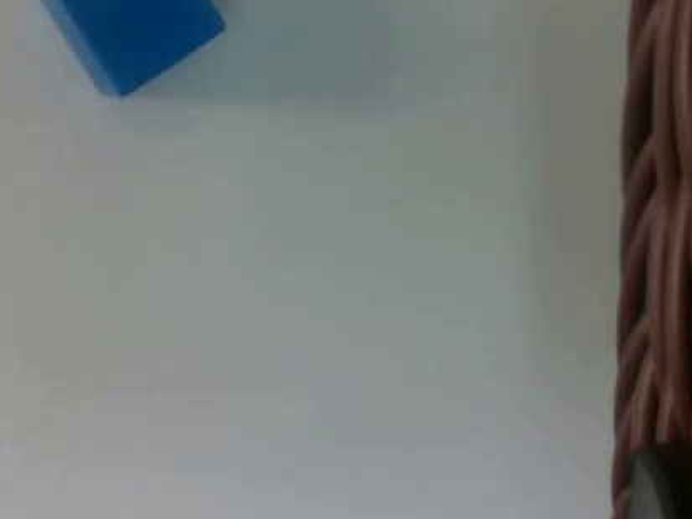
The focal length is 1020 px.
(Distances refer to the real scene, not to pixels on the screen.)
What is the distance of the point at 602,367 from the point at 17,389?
17.8cm

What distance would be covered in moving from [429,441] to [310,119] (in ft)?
0.337

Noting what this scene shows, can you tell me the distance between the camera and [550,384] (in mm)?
323

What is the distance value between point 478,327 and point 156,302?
9.8cm

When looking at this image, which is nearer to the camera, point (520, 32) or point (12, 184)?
point (12, 184)

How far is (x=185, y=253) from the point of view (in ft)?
0.903

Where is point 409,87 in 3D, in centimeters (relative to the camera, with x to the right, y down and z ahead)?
(1.8, -4.9, 29.4)

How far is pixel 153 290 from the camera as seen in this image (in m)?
0.273

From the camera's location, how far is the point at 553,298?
12.59 inches

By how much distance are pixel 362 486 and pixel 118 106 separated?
0.425ft

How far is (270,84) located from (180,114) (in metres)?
0.026

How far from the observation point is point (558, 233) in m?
0.318

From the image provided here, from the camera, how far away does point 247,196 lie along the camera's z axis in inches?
11.01

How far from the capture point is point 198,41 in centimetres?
24.5

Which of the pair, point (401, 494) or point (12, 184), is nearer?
point (12, 184)

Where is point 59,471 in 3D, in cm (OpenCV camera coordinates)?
(-7.4, 5.5, 27.0)

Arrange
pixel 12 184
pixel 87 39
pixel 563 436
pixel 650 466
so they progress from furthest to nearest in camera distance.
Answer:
1. pixel 563 436
2. pixel 12 184
3. pixel 87 39
4. pixel 650 466

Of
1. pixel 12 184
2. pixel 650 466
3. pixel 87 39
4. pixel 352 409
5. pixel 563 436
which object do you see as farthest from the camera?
pixel 563 436

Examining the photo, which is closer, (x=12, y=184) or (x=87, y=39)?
(x=87, y=39)

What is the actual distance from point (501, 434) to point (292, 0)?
145mm

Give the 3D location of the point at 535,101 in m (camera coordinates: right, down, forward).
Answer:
(0.057, -0.048, 0.309)

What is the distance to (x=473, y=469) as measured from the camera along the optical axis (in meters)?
0.316

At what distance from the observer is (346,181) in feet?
0.951
